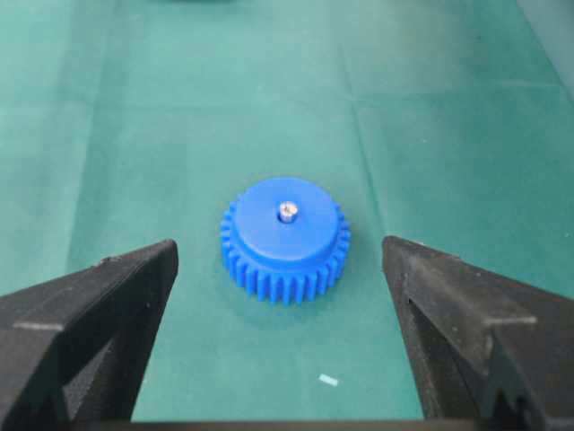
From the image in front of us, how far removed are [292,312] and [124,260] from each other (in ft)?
0.922

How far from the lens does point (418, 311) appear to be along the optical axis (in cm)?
13.3

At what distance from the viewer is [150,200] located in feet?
1.492

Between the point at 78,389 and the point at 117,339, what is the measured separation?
13 mm

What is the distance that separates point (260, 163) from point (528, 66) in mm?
293

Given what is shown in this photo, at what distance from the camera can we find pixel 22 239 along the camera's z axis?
429 millimetres

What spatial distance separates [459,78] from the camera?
0.556 meters

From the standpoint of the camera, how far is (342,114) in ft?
1.708

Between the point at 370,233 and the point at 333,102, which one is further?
the point at 333,102

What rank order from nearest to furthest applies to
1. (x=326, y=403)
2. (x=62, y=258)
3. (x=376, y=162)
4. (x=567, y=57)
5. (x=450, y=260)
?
(x=450, y=260), (x=326, y=403), (x=62, y=258), (x=376, y=162), (x=567, y=57)

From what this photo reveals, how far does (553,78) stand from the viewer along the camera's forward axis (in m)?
0.561

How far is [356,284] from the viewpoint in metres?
0.416

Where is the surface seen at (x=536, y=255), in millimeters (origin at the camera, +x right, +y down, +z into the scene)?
(190, 23, 435)

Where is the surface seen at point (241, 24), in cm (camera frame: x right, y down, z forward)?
(-4.2, -20.4, 59.7)

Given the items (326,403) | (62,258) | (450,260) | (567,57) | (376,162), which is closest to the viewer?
(450,260)

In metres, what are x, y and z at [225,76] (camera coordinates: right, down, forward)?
(-0.054, -0.138, 0.546)

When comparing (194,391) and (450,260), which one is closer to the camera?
(450,260)

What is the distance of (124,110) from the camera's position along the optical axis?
0.514m

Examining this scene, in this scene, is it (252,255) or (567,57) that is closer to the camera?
(252,255)

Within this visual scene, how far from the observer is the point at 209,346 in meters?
0.384

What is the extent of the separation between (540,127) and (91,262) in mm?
397

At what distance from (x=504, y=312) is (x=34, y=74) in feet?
1.774
